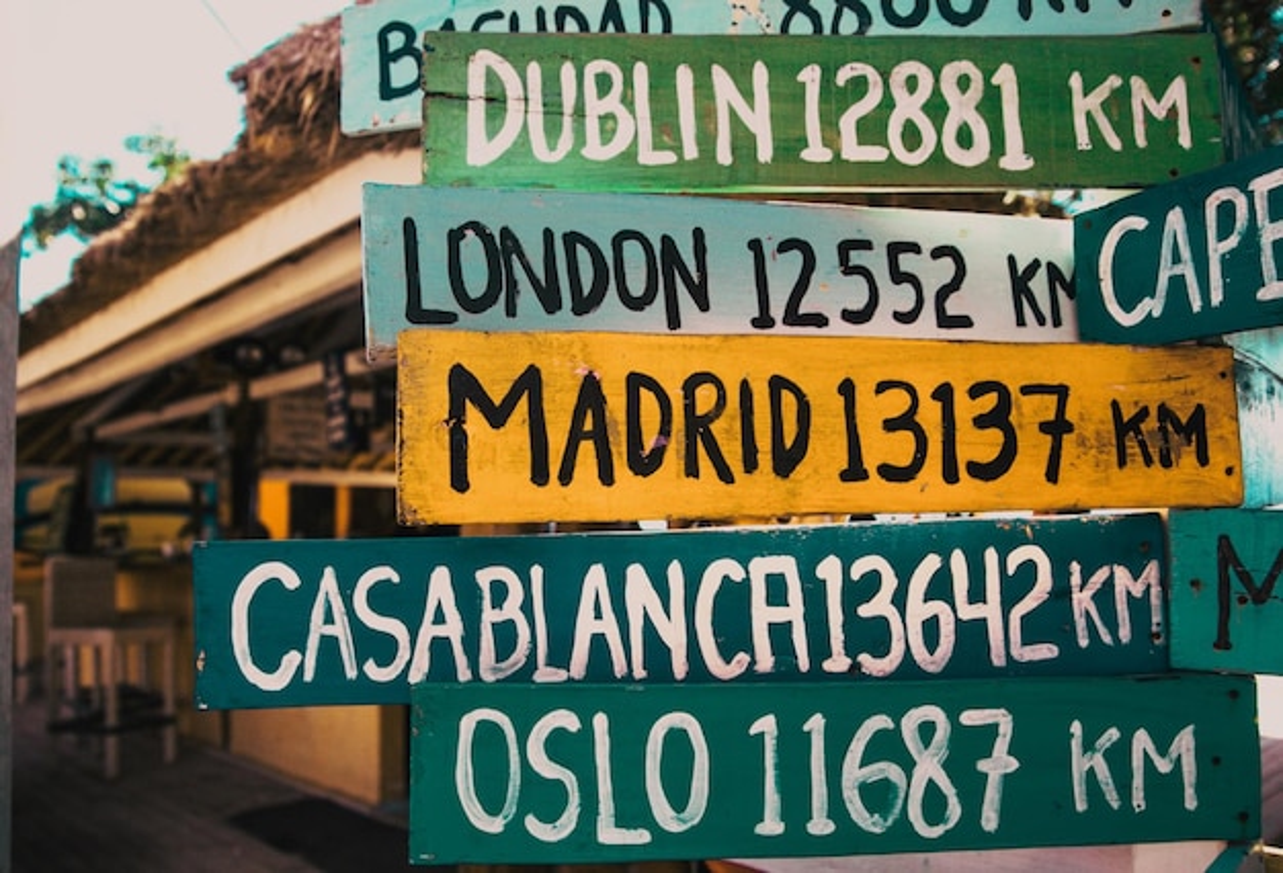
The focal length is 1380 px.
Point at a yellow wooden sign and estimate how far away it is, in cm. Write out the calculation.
Location: (804, 425)
Edge pixels: (404, 425), (1234, 425)
Apparent size = 1234 - 404 = 830 px
Real size: about 60.0 cm
Distance = focal length * real size / apparent size = 1380 * 60.0 / 830 = 99.8 cm
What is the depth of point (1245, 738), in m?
1.03
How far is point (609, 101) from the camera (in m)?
1.05
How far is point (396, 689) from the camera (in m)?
0.98
